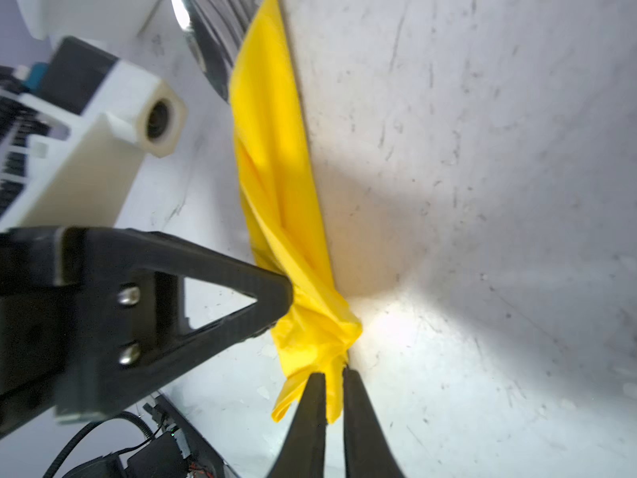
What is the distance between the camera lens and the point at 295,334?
0.140 metres

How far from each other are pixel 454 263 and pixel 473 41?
0.230ft

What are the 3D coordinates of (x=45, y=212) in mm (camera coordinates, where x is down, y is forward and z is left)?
(-10, 114, 110)

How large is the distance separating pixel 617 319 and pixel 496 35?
8.6 centimetres

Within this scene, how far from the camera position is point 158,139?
0.141 meters

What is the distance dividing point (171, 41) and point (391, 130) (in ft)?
0.648

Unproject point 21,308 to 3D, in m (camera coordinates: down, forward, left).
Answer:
(0.020, 0.090, 0.093)

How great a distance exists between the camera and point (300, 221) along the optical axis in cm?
13.3

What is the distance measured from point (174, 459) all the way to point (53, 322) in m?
0.369

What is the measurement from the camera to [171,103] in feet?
0.454

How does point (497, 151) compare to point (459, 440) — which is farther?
point (459, 440)

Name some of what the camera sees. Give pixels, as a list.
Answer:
- utensils (209, 49)

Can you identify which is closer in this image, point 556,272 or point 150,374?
point 556,272

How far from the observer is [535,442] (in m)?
0.096

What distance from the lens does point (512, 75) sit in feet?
0.252

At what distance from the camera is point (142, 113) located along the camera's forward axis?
0.404ft

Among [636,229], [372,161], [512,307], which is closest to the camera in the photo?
[636,229]

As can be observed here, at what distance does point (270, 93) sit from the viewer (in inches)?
4.88
